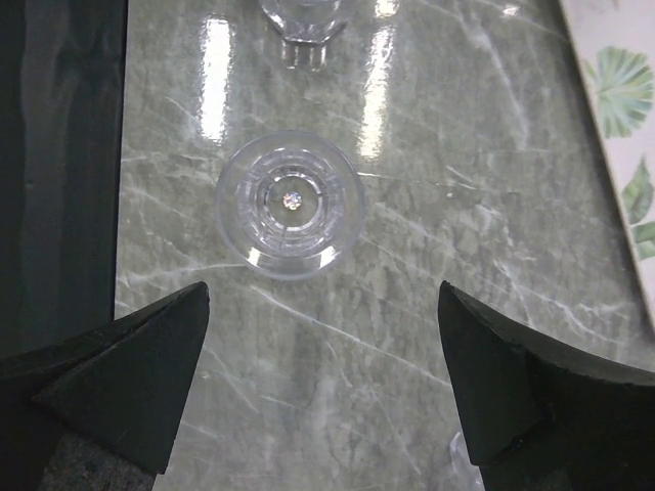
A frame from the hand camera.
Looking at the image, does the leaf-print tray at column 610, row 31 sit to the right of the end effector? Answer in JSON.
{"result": true}

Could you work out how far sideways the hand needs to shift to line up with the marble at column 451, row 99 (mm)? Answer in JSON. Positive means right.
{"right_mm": 95}

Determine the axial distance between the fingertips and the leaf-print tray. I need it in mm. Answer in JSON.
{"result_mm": 245}

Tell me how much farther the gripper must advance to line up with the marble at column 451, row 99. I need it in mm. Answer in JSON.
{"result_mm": 206}

